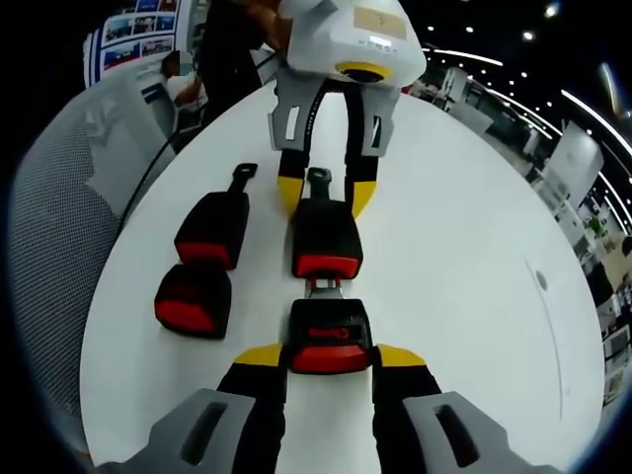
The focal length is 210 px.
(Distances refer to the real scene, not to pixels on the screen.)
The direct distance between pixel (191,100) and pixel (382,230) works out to one hundred sixty-nine centimetres.
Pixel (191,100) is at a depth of one hundred four centimetres.
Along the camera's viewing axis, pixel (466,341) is fourteen centimetres out.
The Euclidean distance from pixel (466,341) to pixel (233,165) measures thirty-four centimetres.
